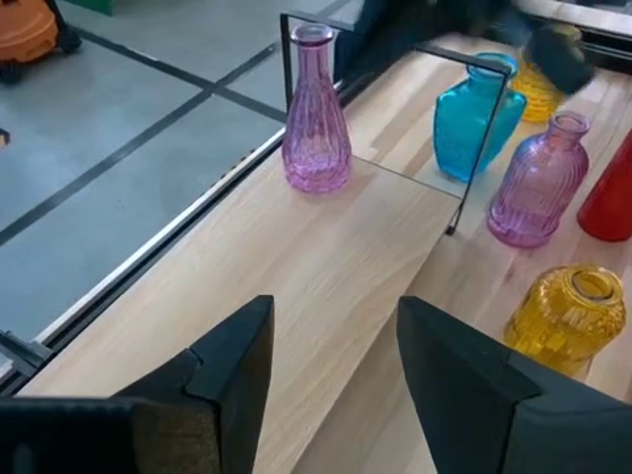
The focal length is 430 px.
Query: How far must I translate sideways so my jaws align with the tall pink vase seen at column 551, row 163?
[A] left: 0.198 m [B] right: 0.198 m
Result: [B]
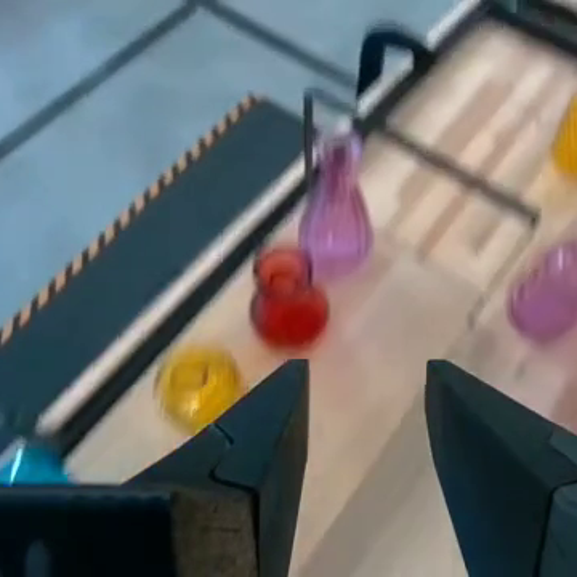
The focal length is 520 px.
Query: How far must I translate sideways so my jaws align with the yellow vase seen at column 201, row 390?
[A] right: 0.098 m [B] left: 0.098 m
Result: [B]
